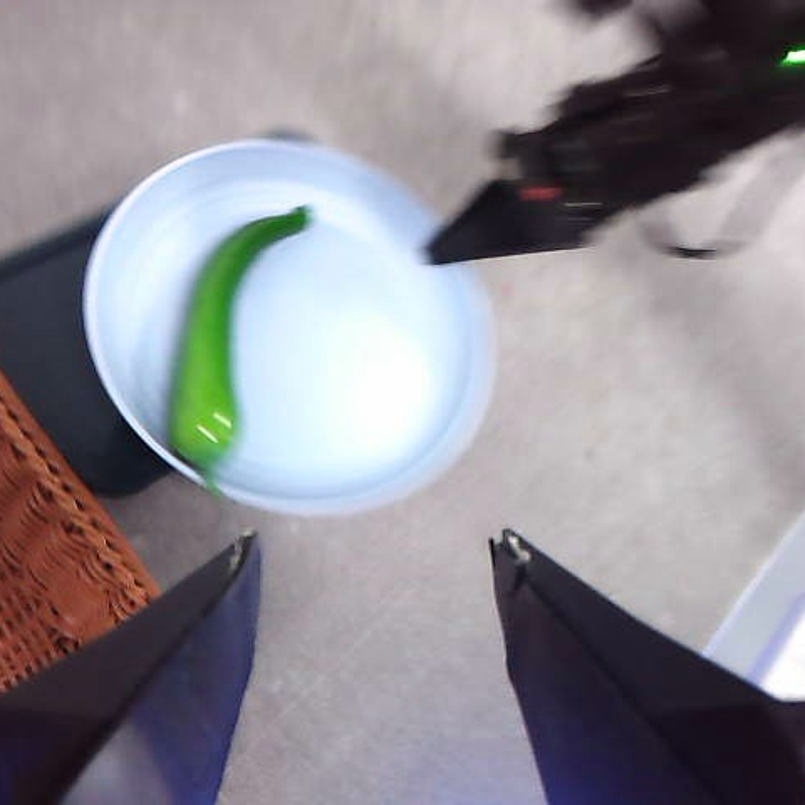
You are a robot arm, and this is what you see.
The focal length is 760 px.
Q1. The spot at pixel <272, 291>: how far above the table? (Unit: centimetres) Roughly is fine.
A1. approximately 4 centimeters

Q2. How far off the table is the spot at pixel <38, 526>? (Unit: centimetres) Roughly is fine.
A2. approximately 4 centimeters

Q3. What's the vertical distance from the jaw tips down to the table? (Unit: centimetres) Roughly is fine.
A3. approximately 28 centimeters

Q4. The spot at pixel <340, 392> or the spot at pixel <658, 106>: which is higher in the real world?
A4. the spot at pixel <658, 106>

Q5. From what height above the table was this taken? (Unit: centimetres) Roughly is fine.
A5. approximately 40 centimeters

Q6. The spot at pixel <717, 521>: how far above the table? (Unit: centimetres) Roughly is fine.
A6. approximately 0 centimeters

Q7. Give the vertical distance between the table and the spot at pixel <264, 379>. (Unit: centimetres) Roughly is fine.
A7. approximately 3 centimeters

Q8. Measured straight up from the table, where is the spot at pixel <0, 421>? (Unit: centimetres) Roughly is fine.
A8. approximately 6 centimeters

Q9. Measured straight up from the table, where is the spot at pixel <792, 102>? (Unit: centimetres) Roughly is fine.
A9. approximately 24 centimeters

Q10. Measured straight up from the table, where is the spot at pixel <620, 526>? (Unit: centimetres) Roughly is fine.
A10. approximately 0 centimeters

